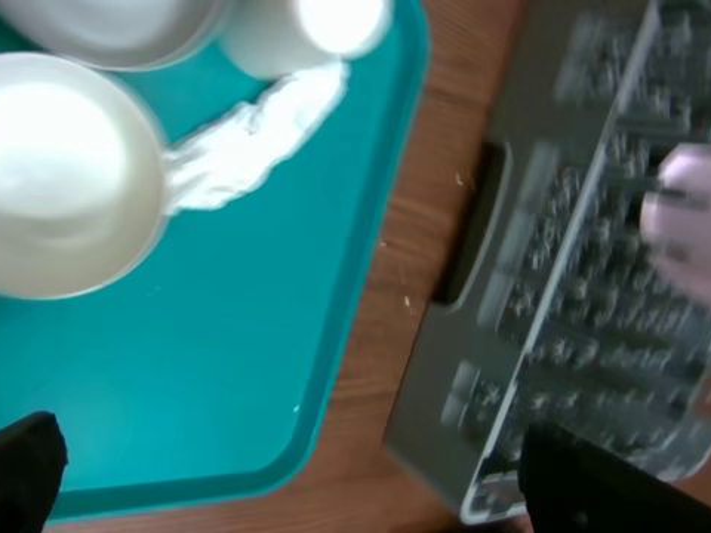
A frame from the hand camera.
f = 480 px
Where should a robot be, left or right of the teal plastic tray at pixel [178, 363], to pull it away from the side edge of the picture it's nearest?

Right

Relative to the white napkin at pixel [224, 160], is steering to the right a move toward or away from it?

Away from

